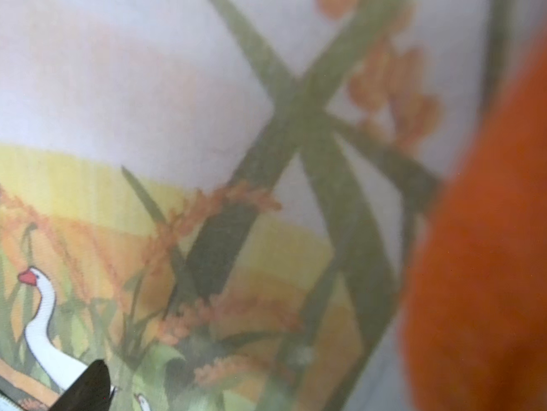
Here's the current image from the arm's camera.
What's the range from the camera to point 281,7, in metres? approximately 0.056 metres
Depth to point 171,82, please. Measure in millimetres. approximately 59 millimetres
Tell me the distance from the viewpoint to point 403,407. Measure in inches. approximately 3.3 inches
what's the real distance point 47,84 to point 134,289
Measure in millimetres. approximately 58 millimetres
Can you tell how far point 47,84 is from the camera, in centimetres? approximately 5.8 centimetres
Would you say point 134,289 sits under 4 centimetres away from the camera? no
